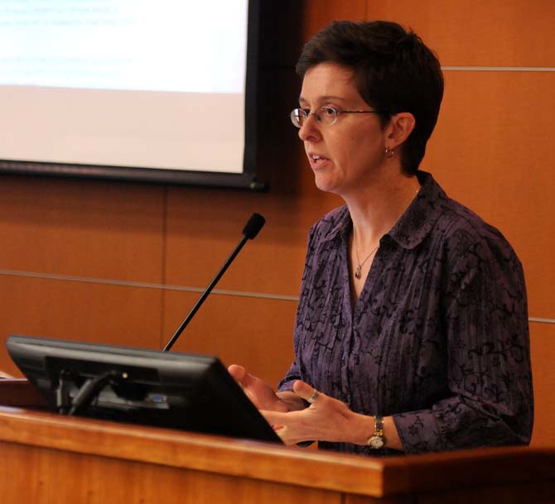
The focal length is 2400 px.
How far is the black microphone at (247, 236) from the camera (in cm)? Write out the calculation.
Edges: (260, 214), (170, 350)
True span across the view ≈ 24.9 cm
Apparent span = √((260 - 170)² + (350 - 214)²) = 163 px
Distance = focal length · true span / apparent span = 2400 · 24.9 / 163 = 366.6 cm
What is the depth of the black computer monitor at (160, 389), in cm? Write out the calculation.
Edges: (7, 339), (280, 442)
True span across the view ≈ 36.8 cm
Apparent span = √((280 - 7)² + (442 - 339)²) = 292 px
Distance = focal length · true span / apparent span = 2400 · 36.8 / 292 = 302.5 cm
